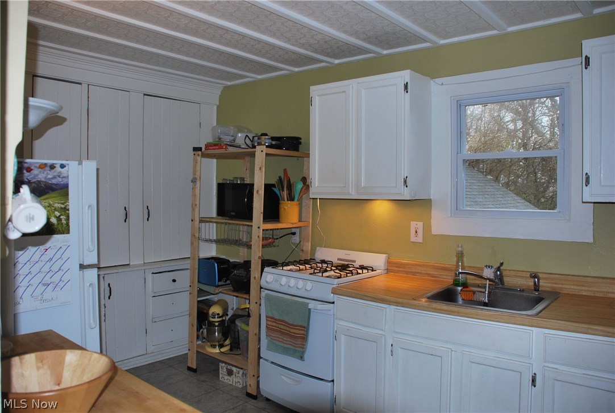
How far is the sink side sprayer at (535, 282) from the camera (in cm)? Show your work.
Edge pixels: (533, 272), (538, 292)
True span ≈ 10.9 cm
Span in the image = √((538 − 533)² + (292 − 272)²) = 21 px
Focal length ≈ 460 px
Distance = focal length × true span / span in the image = 460 × 10.9 / 21 = 238.8 cm
